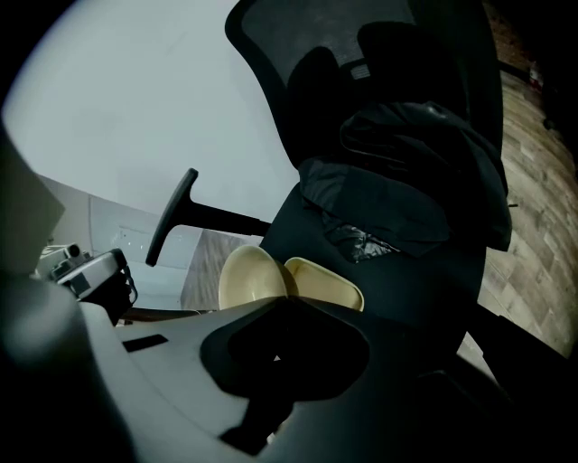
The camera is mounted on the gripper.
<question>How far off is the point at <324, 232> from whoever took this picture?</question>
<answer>Roughly 30.7 cm.</answer>
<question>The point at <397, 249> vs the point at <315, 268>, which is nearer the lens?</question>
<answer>The point at <397, 249>.</answer>
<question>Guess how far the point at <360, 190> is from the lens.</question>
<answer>Roughly 22.4 cm.</answer>
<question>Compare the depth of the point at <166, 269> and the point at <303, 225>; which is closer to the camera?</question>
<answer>The point at <303, 225>.</answer>
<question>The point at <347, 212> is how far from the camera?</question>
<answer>Roughly 24.9 cm.</answer>
